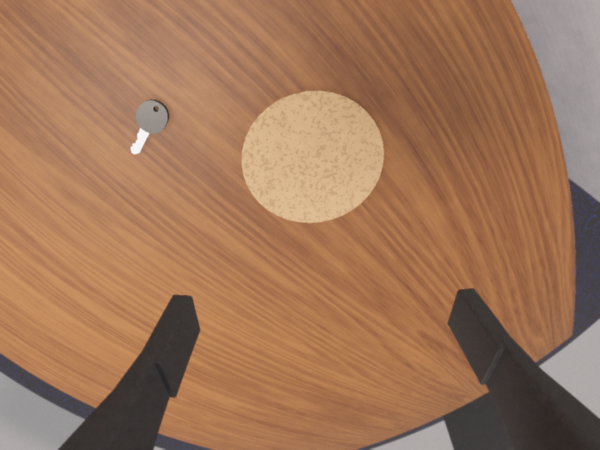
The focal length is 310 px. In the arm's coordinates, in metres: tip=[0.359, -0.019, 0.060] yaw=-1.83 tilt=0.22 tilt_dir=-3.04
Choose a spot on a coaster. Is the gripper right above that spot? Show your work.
Coaster: at (312, 156)
Spot straight below the gripper: (301, 174)
Offset right in the picture: about 0.008 m
Offset up in the picture: about 0.012 m
Picture right, in the arm's axes = (cos(yaw), sin(yaw)) = (cos(-1.83), sin(-1.83)) = (-0.256, -0.967)
Picture up, in the arm's axes = (-sin(yaw), cos(yaw)) = (0.967, -0.256)
Move = offset right * picture right + offset up * picture up = 0.008 * (-0.256, -0.967) + 0.012 * (0.967, -0.256) = (0.010, -0.011) m
New position = tip + move = (0.359, -0.019) + (0.010, -0.011) = (0.369, -0.030) m
Distance to move = sqrt(0.010^2 + (-0.011)^2) = 0.015 m
Lined up (within 0.02 m)? 0.015 < 0.02, so yes
